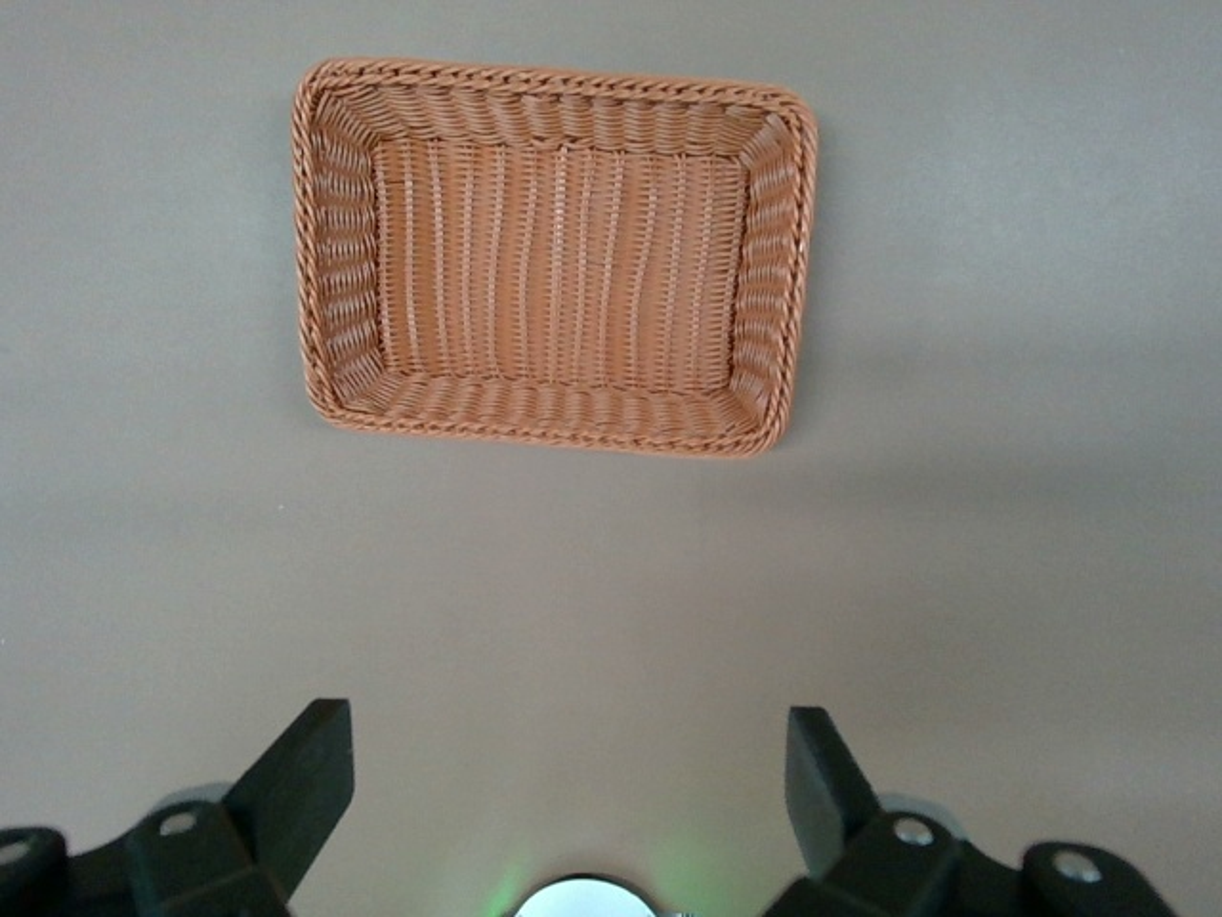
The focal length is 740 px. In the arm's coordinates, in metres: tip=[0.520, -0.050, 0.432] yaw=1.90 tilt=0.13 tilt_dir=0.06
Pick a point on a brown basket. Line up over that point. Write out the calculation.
Brown basket: at (548, 256)
Going straight down, the gripper lands at: (620, 442)
Offset right in the image ≈ -0.053 m
Offset up in the image ≈ 0.132 m
Image right, in the arm's axes = (cos(yaw), sin(yaw)) = (cos(1.90), sin(1.90)) = (-0.323, 0.946)
Image up, in the arm's axes = (-sin(yaw), cos(yaw)) = (-0.946, -0.323)
Move = offset right × image right + offset up × image up = -0.053 × (-0.323, 0.946) + 0.132 × (-0.946, -0.323) = (-0.108, -0.093) m
Goal = tip + move = (0.520, -0.050) + (-0.108, -0.093) = (0.412, -0.143) m
Length of the move = √((-0.108)² + (-0.093)²) = 0.143 m
Lined up to begin with (within 0.02 m)? 0.143 ≥ 0.02, so no
